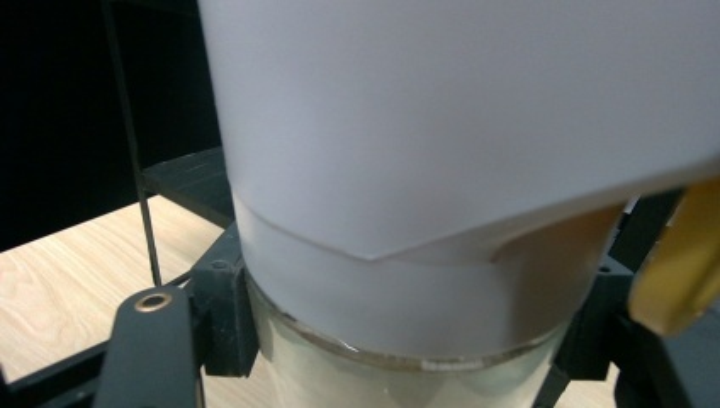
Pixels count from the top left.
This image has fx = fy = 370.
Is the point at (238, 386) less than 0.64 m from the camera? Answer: Yes.
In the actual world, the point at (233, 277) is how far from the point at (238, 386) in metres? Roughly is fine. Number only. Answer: 0.34
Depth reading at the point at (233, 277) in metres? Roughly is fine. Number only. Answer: 0.07
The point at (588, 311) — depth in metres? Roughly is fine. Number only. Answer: 0.07
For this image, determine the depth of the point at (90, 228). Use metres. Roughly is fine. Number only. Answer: 0.51
